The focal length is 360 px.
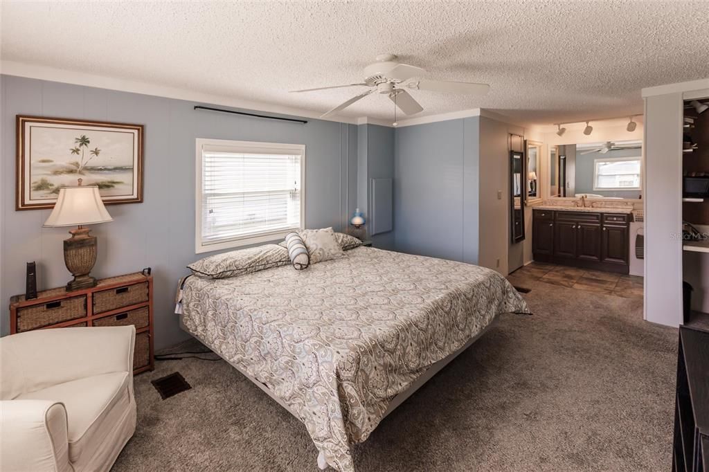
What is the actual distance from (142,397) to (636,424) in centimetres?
332

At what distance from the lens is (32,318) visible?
249 cm

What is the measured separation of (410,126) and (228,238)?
3.07 m

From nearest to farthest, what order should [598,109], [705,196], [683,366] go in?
[683,366] < [705,196] < [598,109]

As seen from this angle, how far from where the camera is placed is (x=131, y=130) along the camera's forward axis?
3.12 m

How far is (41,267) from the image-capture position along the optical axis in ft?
9.08

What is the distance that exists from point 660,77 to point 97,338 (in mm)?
4869

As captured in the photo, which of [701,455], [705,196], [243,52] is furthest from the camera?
[705,196]

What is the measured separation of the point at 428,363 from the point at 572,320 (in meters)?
2.49

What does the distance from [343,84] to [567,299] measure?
3823 mm

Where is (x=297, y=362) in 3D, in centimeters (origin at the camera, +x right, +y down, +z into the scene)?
(-32, 72, 205)

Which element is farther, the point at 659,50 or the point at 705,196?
the point at 705,196

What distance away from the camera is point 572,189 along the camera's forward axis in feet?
21.7

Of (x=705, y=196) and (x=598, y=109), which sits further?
(x=598, y=109)

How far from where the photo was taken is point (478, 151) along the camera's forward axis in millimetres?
4668

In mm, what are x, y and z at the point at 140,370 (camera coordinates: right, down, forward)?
(-1741, 1098, 2949)

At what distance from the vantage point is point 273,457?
204 cm

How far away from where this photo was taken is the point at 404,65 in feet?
7.26

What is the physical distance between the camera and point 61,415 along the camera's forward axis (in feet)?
5.03

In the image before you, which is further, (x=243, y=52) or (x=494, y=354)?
(x=494, y=354)

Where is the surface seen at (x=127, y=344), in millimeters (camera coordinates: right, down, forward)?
(-1387, 663, 2213)

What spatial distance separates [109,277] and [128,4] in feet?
7.06

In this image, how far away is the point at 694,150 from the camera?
402cm
